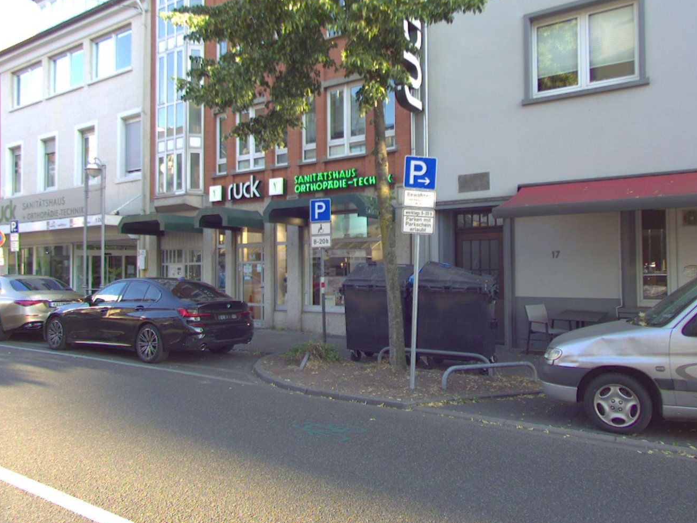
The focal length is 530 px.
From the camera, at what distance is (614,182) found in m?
8.88

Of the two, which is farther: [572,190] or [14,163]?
[14,163]

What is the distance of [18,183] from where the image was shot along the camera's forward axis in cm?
2126

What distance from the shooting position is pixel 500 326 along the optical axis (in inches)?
321

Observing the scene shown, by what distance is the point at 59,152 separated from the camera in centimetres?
1883

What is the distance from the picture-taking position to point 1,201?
2097cm

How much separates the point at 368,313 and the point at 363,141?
4.77 meters

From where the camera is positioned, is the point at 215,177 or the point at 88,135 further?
the point at 88,135

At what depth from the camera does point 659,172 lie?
881cm

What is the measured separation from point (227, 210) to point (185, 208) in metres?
2.77

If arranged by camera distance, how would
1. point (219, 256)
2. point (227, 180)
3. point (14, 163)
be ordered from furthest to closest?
1. point (14, 163)
2. point (219, 256)
3. point (227, 180)

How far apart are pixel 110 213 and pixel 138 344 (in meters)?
9.60

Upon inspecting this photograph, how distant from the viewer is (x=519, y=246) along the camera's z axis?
1010 cm

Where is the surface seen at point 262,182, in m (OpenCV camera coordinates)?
(-2.22, -1.99, 13.56)

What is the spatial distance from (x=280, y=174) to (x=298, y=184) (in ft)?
2.63

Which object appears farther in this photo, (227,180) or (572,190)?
(227,180)

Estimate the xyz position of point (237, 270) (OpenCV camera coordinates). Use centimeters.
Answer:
(-297, 24, 1411)

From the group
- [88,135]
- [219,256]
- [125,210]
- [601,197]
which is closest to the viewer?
[601,197]

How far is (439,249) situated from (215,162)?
705 centimetres

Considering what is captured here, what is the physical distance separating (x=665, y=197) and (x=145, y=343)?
813cm

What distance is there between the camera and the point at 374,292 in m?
8.68

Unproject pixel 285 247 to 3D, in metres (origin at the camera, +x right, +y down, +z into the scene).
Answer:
(-1.65, -0.36, 13.79)

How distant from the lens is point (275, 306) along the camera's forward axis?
43.7ft
